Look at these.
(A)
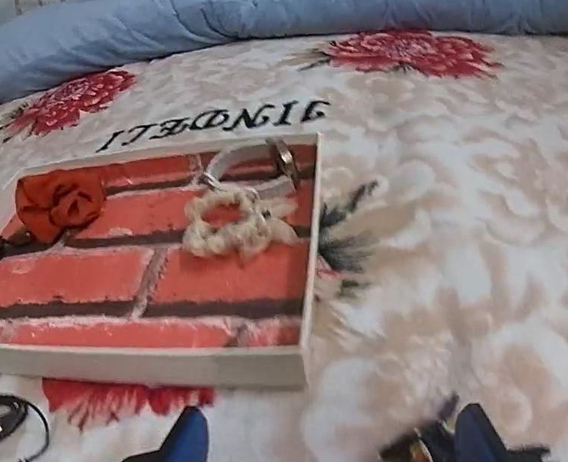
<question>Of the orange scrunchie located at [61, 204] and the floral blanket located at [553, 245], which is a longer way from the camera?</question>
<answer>My answer is the orange scrunchie.</answer>
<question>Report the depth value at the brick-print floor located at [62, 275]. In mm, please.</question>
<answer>It's roughly 345 mm from the lens.</answer>
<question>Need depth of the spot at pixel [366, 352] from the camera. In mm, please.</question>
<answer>Maybe 254 mm.</answer>
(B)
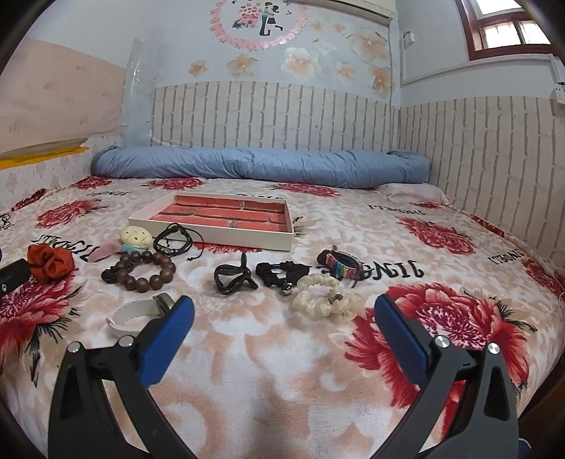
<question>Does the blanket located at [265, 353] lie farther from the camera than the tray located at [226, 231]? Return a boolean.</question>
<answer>False</answer>
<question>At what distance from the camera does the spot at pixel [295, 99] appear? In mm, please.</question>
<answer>Close to 1272 mm.</answer>
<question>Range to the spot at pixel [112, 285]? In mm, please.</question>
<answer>Its depth is about 221 mm.</answer>
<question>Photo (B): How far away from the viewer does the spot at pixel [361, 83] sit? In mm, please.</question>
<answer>The depth is 1237 mm.</answer>
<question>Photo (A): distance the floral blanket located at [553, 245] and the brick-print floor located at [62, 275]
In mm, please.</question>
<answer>Close to 376 mm.</answer>
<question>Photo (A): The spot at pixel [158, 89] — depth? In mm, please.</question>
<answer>Depth: 673 mm.</answer>
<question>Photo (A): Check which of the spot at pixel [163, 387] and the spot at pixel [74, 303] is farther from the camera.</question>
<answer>The more distant is the spot at pixel [74, 303].</answer>
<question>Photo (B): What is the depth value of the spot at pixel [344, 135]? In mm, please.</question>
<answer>I'd estimate 1388 mm.</answer>
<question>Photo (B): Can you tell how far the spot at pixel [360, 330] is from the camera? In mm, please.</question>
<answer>Roughly 199 mm.</answer>
